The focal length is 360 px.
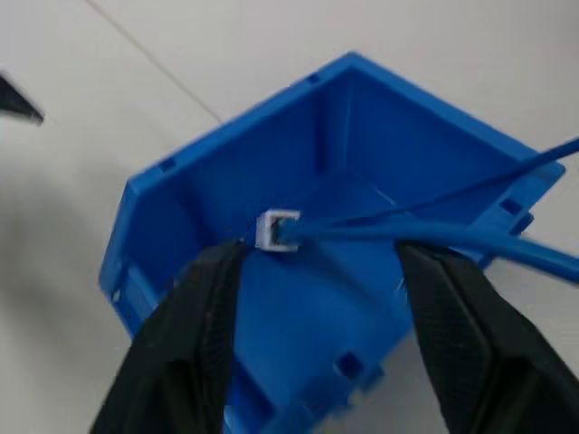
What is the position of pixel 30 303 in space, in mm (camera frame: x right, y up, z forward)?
(-158, -51, 217)

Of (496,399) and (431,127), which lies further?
(431,127)

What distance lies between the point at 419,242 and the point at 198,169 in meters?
0.12

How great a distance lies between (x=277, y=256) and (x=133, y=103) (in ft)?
0.66

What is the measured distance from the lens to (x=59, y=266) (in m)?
0.23

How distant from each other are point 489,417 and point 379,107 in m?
0.17

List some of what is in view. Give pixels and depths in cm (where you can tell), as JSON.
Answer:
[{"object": "coupler", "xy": [276, 231], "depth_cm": 20.4}, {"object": "cable", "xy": [407, 231]}]

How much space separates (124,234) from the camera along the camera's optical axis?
0.17 meters

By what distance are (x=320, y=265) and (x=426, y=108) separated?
0.350ft

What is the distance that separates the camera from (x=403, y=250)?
9.5cm

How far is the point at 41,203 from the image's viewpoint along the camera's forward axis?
258 millimetres

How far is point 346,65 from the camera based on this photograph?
20.1 cm

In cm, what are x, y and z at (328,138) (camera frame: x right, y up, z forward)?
(2.8, 5.2, 23.2)

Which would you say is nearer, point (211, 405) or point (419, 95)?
point (211, 405)

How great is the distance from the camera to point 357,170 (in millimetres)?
252

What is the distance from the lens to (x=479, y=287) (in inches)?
2.74

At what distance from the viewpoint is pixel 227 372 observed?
7.6 cm
